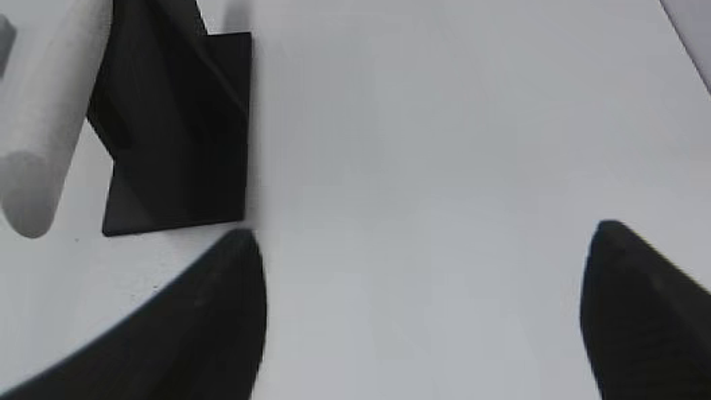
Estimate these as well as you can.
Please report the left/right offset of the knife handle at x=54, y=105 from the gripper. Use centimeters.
Left 13cm.

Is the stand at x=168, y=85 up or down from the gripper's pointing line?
Down.

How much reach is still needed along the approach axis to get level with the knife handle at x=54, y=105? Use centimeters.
13cm.

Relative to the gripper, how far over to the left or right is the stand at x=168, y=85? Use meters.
Left 0.14m.

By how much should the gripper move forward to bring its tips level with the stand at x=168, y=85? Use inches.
10in.

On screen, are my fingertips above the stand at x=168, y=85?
No.

